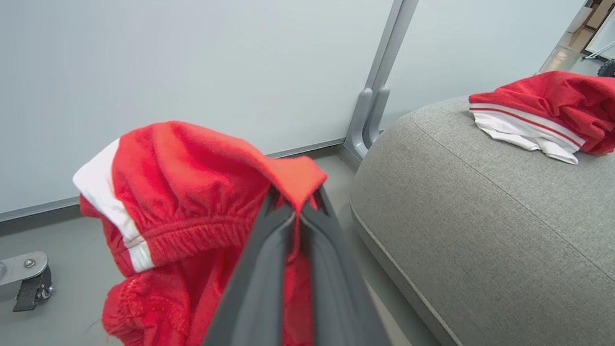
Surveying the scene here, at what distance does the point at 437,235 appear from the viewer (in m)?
0.425

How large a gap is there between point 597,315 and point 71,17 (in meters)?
0.706

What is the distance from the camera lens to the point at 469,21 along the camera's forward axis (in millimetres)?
777

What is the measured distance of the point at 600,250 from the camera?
0.314 m

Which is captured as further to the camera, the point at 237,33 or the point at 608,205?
the point at 237,33

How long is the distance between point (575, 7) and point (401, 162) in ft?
3.947

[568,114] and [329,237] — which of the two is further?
[568,114]

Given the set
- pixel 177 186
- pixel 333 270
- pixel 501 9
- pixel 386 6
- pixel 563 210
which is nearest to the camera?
pixel 333 270

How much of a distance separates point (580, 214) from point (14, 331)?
801 mm

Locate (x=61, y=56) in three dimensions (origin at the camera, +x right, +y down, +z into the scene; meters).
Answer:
(-0.344, -0.162, 0.357)

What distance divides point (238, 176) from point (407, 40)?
73.4 cm

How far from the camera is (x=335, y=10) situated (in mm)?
546

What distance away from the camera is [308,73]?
612 mm

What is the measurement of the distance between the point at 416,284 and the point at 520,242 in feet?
0.599

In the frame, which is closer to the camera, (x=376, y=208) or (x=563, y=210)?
(x=563, y=210)

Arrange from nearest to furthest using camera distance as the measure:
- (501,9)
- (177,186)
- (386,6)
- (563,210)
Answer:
(177,186)
(563,210)
(386,6)
(501,9)

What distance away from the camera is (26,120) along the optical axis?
1.259ft

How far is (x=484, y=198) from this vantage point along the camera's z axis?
381mm

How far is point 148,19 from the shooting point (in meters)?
0.387

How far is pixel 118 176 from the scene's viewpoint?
0.383 feet

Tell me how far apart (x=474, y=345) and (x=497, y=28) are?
0.900 metres

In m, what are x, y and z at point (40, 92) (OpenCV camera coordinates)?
(-0.387, -0.117, 0.371)

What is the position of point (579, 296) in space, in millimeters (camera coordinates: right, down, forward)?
(288, 131, 311)
